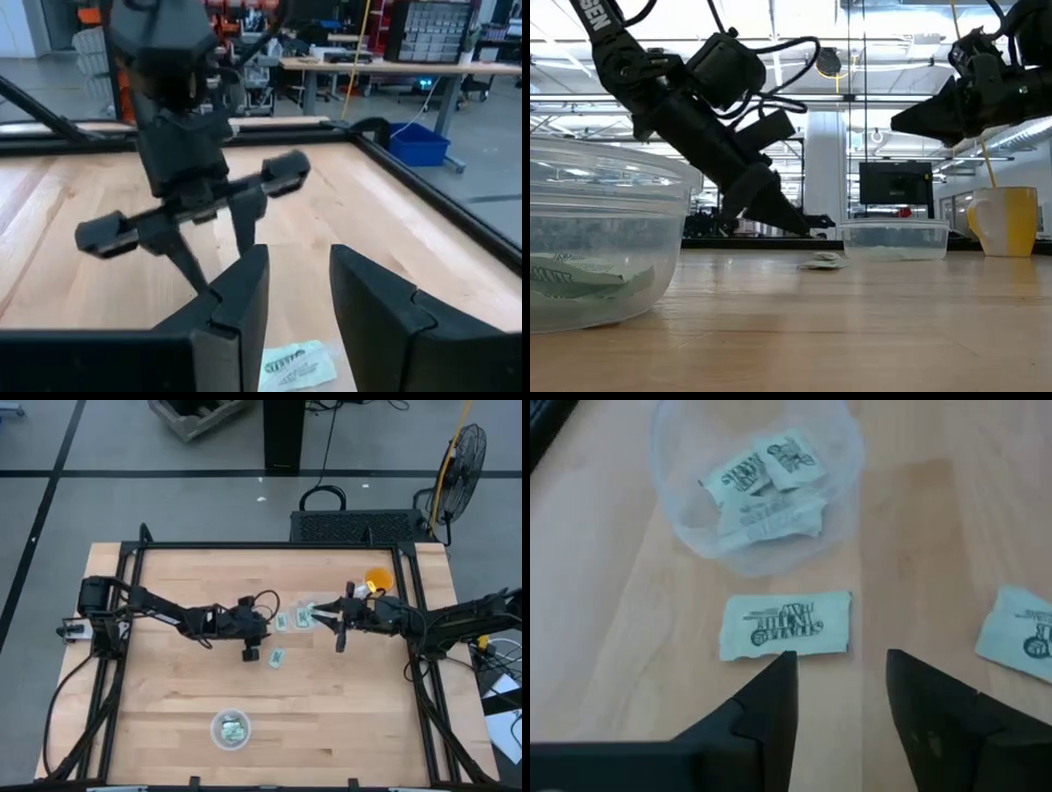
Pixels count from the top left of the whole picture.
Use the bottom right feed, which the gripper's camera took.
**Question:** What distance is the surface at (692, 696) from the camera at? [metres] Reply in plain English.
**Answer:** The camera sees the surface at (692, 696) at a depth of 0.16 metres.

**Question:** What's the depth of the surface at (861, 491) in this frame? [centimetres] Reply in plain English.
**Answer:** From where the picture was taken, the surface at (861, 491) is about 19 centimetres away.

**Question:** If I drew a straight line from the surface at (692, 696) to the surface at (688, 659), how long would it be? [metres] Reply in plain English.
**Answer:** From the surface at (692, 696) to the surface at (688, 659) it is 0.02 metres.

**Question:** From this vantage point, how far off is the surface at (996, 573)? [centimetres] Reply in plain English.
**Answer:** The surface at (996, 573) appears at a camera distance of 14 centimetres.

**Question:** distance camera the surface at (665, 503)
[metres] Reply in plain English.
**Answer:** In camera coordinates, the surface at (665, 503) has a depth of 0.24 metres.

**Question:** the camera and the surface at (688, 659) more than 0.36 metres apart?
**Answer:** no

